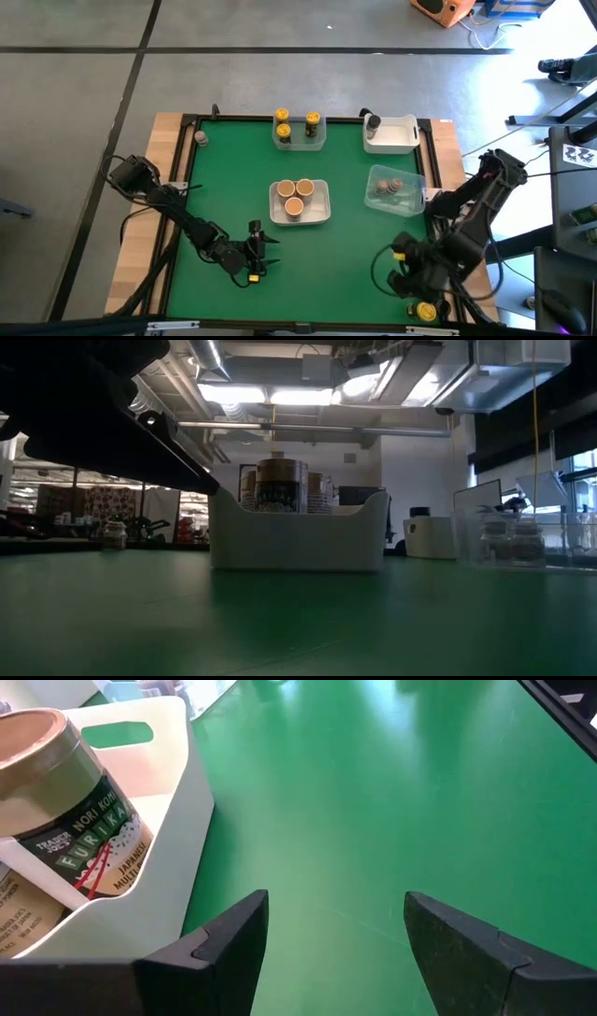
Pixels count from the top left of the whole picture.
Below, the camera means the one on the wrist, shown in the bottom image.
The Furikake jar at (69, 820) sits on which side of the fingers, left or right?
Confirmed: left.

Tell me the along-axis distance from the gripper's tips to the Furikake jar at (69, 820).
Close to 17 mm.

